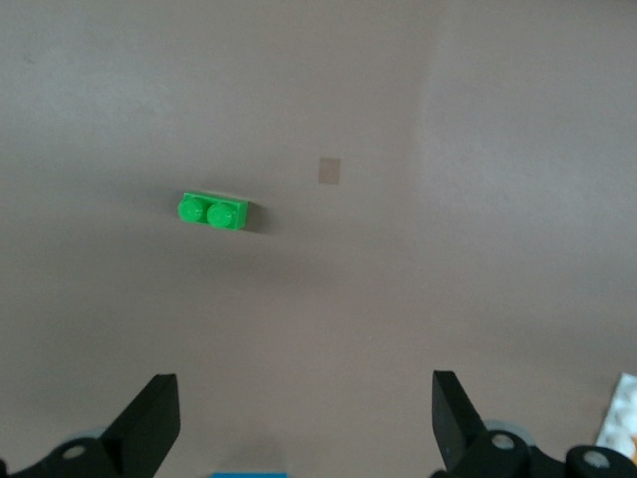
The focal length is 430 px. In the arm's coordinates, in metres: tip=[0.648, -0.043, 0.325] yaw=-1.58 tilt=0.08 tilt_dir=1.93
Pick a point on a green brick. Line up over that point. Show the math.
Green brick: at (216, 212)
Going straight down, the gripper lands at: (347, 237)
Error right in the picture ≈ -0.134 m
Error up in the picture ≈ 0.037 m
Picture right, in the arm's axes = (cos(yaw), sin(yaw)) = (cos(-1.58), sin(-1.58)) = (-0.009, -1.000)
Picture up, in the arm's axes = (-sin(yaw), cos(yaw)) = (1.000, -0.009)
Move = error right × picture right + error up × picture up = -0.134 × (-0.009, -1.000) + 0.037 × (1.000, -0.009) = (0.038, 0.134) m
New position = tip + move = (0.648, -0.043) + (0.038, 0.134) = (0.686, 0.091) m
Distance to move = √(0.038² + 0.134²) = 0.139 m
Lined up before moving (within 0.02 m)? 0.139 ≥ 0.02, so no
